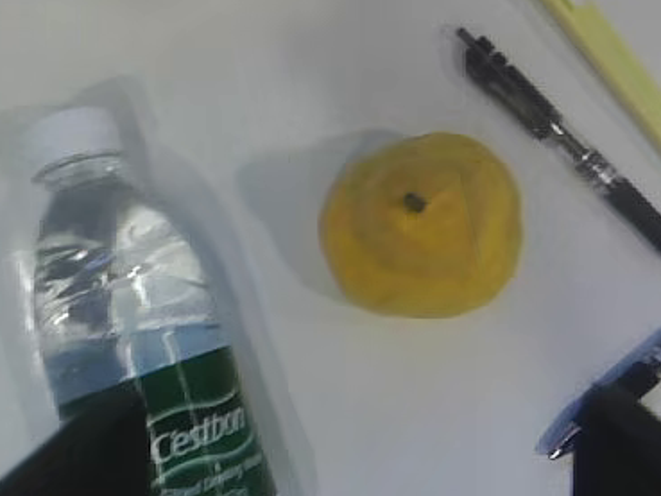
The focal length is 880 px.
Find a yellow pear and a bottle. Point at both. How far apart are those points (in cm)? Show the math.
Yellow pear: pixel (420, 222), depth ≈ 26.7 cm
Bottle: pixel (120, 294), depth ≈ 28.3 cm
Gap in the image plane ≈ 9.7 cm
Depth gap = 28.3 - 26.7 = 1.6 cm
Straight-line distance = √(gap in the image plane² + depth gap²) = √(9.7² + 1.6²) = 9.8 cm
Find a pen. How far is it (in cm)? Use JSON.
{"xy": [491, 70], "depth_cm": 36.1}
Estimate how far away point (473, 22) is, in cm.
37.1
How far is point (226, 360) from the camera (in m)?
0.293
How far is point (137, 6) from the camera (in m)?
0.350
